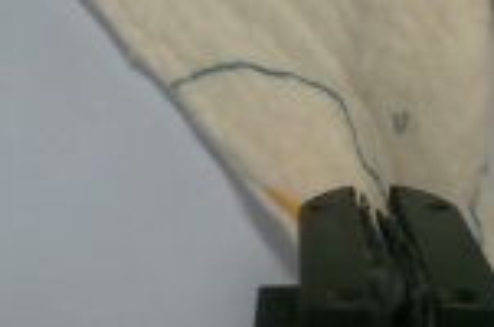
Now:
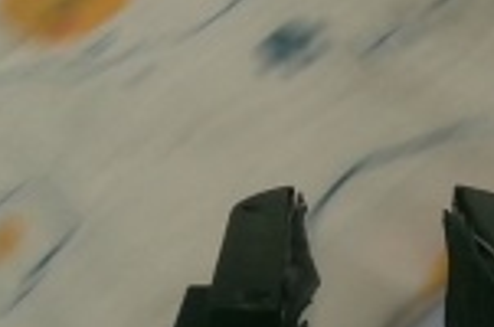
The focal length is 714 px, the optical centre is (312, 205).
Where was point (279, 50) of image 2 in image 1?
moved
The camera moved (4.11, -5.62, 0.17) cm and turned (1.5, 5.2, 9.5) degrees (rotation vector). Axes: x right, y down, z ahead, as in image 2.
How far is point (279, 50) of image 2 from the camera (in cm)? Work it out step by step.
Same point in image 1: it moved, so can't triangulate
Depth by eye: about 18.1 cm
